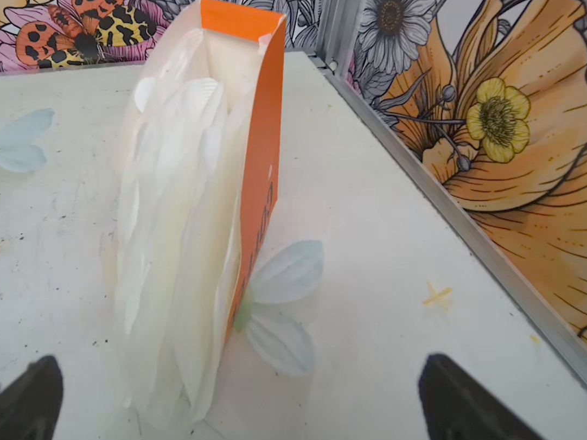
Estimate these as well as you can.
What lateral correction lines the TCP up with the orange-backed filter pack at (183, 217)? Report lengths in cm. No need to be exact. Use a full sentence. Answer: The left/right gap between the gripper fingers and the orange-backed filter pack at (183, 217) measures 2 centimetres left.
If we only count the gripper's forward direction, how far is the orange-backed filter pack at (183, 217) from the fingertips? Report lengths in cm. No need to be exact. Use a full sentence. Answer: The approach-axis offset between the TCP and the orange-backed filter pack at (183, 217) is 6 centimetres.
